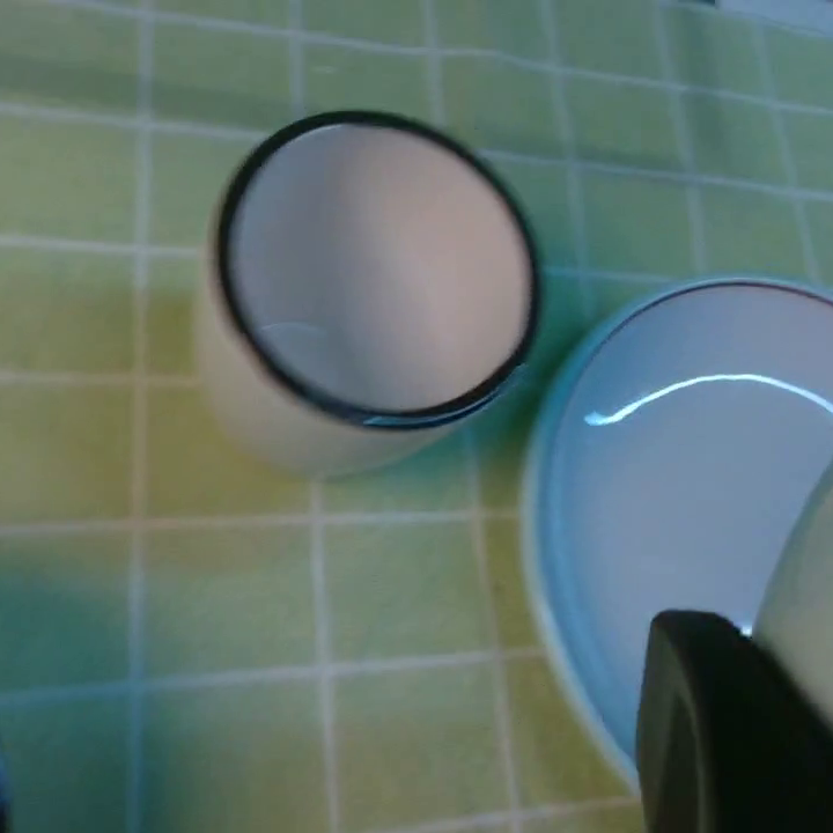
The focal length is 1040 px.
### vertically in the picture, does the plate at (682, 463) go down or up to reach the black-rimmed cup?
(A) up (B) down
(A)

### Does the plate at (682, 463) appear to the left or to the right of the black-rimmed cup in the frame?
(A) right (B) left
(A)

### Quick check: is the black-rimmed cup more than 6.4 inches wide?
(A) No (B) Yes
(A)

